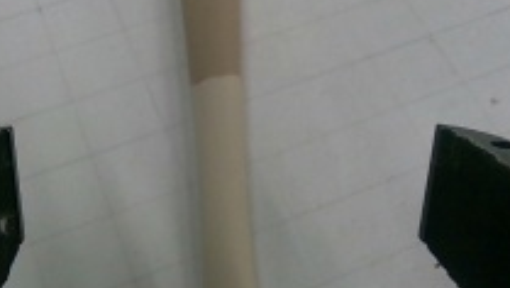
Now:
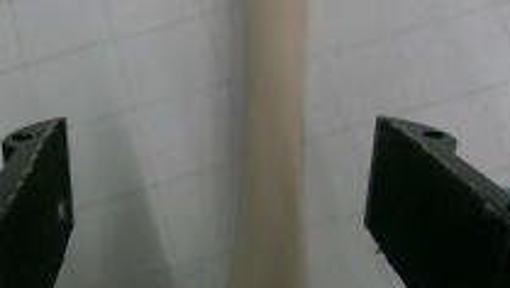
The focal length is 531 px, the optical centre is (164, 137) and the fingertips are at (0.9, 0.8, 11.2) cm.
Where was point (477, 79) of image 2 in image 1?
[393, 167]
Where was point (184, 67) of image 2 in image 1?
[151, 174]
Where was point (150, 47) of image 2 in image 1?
[122, 159]
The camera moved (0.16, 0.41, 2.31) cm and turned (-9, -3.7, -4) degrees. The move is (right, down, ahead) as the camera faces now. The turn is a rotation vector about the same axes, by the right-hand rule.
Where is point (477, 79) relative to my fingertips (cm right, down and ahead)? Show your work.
Match in image 1: (393, 167)
Lens distortion: small
Without the rotation = (393, 167) rotated by (9, 3.7, 4) degrees = (435, 101)
Parallax in x = 435 − 477 = -42 px
Pixels from centre = 435 − 164 = 271 px
Depth = (focal length × move right − pixels from centre × move ahead) ÷ parallax = (531 × 0.16 − 271 × 2.31) ÷ (-42) = (84.96 − 626.01) ÷ (-42) = -541.05 ÷ (-42) = 12.9 cm
Right of the camera = (x − centre x) × depth ÷ focal length = (477 − 164) × 12.9 ÷ 531 = 7.6 cm
Down from the camera = (y − centre y) × depth ÷ focal length = (79 − 137) × 12.9 ÷ 531 = -1.4 cm
Offset = (right, down, depth) − fingertips = (7.6, -1.4, 12.9) − (0.9, 0.8, 11.2) = (6.7, -2.2, 1.7) cm
Between the fingers? no
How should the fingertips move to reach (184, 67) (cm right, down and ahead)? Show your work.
Match in image 1: (151, 174)
Lens distortion: small
Without the rotation = (151, 174) rotated by (9, 3.7, 4) degrees = (186, 91)
Parallax in y = 91 − 67 = 24 px
Pixels from centre = 91 − 137 = -46 px
Depth = (focal length × move down − pixels from centre × move ahead) ÷ parallax = (531 × 0.41 − (-46) × 2.31) ÷ 24 = (217.71 − (-106.26)) ÷ 24 = 323.97 ÷ 24 = 13.5 cm
Right of the camera = (x − centre x) × depth ÷ focal length = (184 − 164) × 13.5 ÷ 531 = 0.5 cm
Down from the camera = (y − centre y) × depth ÷ focal length = (67 − 137) × 13.5 ÷ 531 = -1.8 cm
Offset = (right, down, depth) − fingertips = (0.5, -1.8, 13.5) − (0.9, 0.8, 11.2) = (-0.4, -2.6, 2.3) cm
Between the fingers? no
